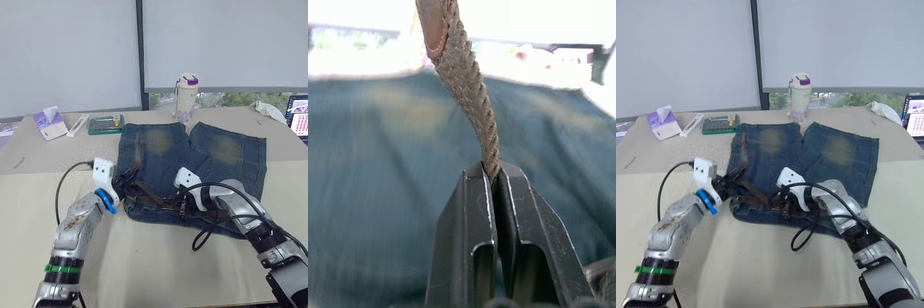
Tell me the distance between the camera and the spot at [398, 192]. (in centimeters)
roughly 22.1 centimeters

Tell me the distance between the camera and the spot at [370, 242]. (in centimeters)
roughly 17.7 centimeters

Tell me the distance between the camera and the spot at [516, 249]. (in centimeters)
roughly 6.0 centimeters

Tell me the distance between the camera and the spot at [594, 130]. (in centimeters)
roughly 40.3 centimeters

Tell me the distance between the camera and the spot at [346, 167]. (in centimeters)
roughly 23.0 centimeters

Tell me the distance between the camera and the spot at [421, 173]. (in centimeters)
roughly 24.6 centimeters

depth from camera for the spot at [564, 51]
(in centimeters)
roughly 86.6 centimeters

